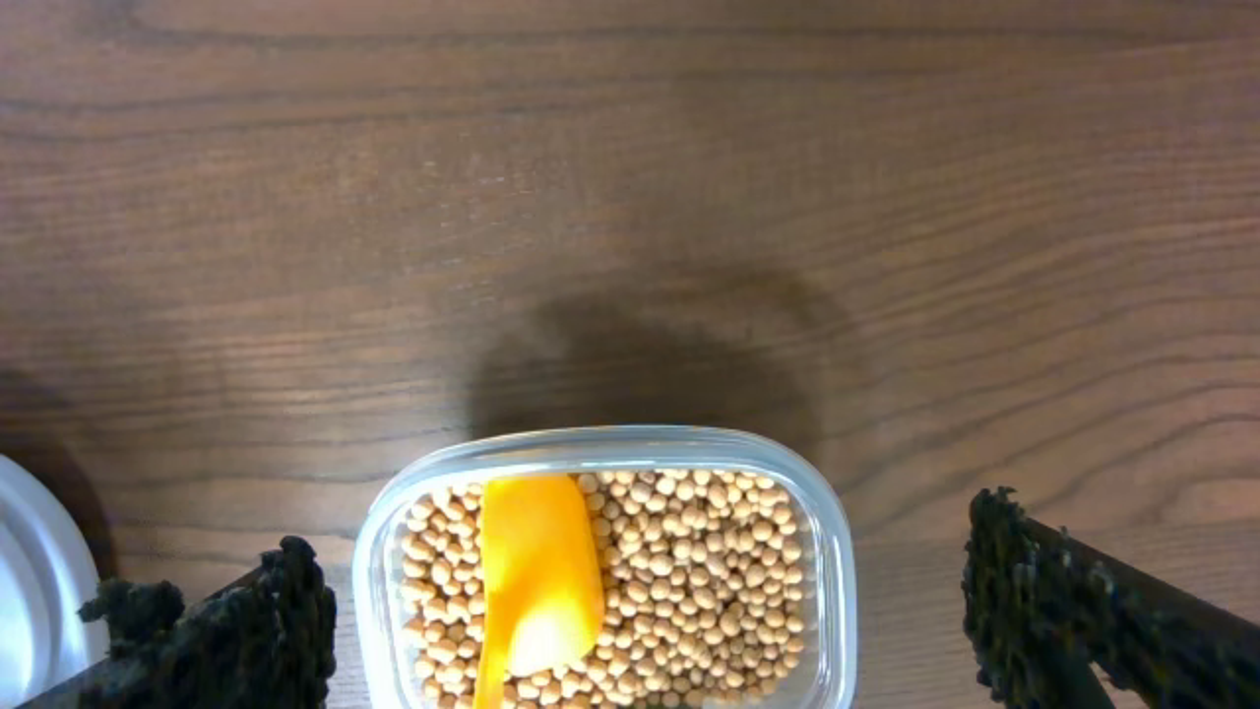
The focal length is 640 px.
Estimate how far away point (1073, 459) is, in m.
0.264
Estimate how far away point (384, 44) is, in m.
0.252
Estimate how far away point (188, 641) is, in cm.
6.9
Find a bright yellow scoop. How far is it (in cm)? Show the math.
Pixel: (540, 564)
Opposite edges: (538, 670), (545, 477)
Span in pixels = √((545 - 538)² + (670 - 477)²) = 193 px
True span ≈ 5.8 cm
Distance = focal length · true span / span in pixels = 640 · 5.8 / 193 = 19.2 cm
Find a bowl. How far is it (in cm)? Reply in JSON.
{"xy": [558, 451], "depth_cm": 20.1}
